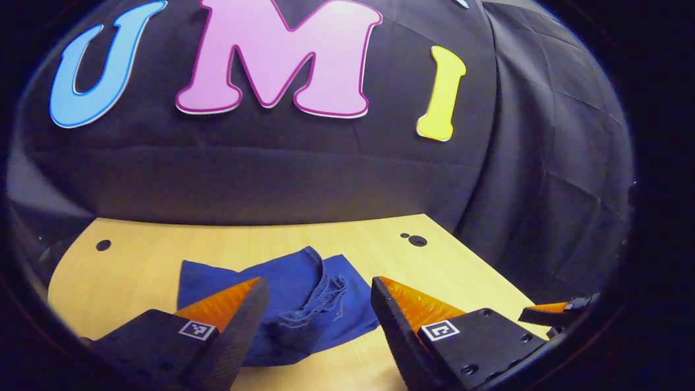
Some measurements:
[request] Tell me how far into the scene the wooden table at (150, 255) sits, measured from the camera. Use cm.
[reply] ~30.4 centimetres
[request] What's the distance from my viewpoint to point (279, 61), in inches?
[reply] ~11.0 inches
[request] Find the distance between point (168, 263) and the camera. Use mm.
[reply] ~312 millimetres
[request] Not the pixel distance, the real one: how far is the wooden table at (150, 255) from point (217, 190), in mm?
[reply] ~256 millimetres
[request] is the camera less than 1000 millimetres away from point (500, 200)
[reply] yes
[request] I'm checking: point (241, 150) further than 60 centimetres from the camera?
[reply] no
